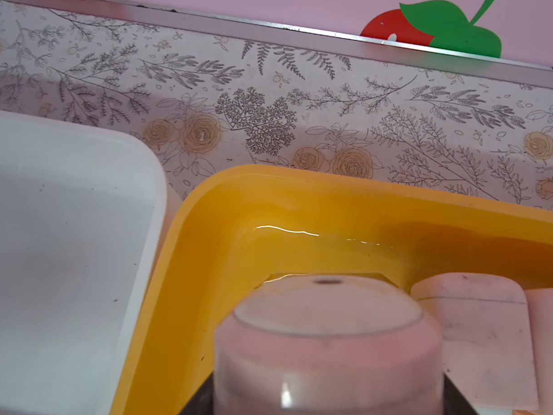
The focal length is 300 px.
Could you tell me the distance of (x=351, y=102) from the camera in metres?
0.292

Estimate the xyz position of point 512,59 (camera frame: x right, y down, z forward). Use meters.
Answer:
(0.250, -0.147, 0.291)

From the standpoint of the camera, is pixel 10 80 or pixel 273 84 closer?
pixel 273 84

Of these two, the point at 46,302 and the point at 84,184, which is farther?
the point at 84,184

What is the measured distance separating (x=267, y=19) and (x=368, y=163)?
20.3 centimetres

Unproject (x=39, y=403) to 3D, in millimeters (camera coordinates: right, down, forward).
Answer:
(-177, 140, 258)

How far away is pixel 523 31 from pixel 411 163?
0.169 m

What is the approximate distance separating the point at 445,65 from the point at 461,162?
103 millimetres

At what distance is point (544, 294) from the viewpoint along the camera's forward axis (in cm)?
15.0

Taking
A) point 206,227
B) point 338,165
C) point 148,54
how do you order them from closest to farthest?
point 206,227 < point 338,165 < point 148,54

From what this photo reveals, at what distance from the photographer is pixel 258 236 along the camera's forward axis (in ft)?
0.871

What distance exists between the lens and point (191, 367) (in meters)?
0.240

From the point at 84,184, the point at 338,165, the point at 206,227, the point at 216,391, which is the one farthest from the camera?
the point at 84,184

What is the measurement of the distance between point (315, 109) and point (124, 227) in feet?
0.657

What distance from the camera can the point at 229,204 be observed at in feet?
0.769

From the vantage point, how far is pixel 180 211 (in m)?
0.210

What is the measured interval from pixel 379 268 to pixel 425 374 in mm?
188

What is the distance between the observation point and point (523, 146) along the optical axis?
0.824ft

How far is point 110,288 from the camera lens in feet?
0.904

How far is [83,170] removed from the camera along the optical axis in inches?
11.19

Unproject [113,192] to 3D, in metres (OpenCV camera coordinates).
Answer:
(-0.142, -0.012, 0.297)

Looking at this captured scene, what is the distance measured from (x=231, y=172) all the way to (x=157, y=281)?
0.078 meters

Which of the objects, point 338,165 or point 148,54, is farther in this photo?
point 148,54
